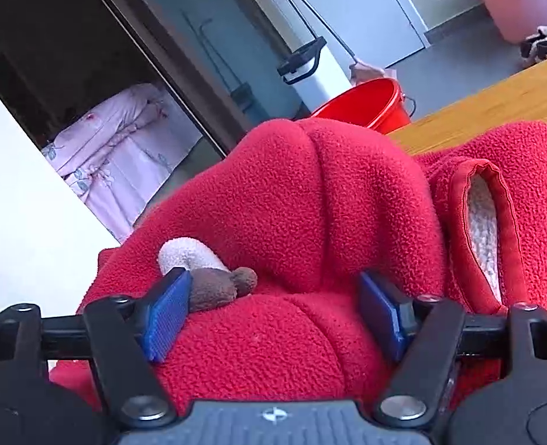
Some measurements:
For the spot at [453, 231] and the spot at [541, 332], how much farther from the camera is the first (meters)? Roughly 0.06 m.
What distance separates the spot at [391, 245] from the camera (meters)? Roughly 0.14 m.
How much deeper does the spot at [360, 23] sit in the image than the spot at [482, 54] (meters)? Roughly 0.52 m.
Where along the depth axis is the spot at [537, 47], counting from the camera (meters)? Roughly 1.21 m.
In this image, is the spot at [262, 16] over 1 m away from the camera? Yes.
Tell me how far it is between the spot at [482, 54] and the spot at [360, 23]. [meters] Roughly 0.77 m.
